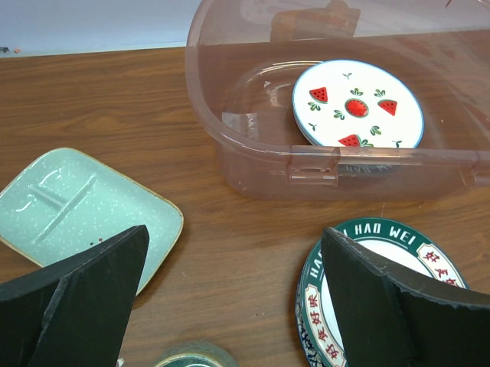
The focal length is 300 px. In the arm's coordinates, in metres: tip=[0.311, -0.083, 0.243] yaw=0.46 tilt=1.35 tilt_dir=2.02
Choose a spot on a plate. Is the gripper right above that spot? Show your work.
Plate: at (69, 202)
Spot straight below the gripper: (231, 301)
Gap right in the image ~ -0.205 m
Gap up in the image ~ 0.112 m
Image right, in the arm's axes = (cos(yaw), sin(yaw)) = (cos(0.46), sin(0.46)) = (0.896, 0.444)
Image up, in the arm's axes = (-sin(yaw), cos(yaw)) = (-0.444, 0.896)
Move = gap right * image right + gap up * image up = -0.205 * (0.896, 0.444) + 0.112 * (-0.444, 0.896) = (-0.233, 0.009) m
Goal = tip + move = (0.311, -0.083) + (-0.233, 0.009) = (0.078, -0.074) m
Distance to move = sqrt((-0.233)**2 + 0.009**2) = 0.233 m
Lined up (within 0.02 m)? 0.233 >= 0.02, so no
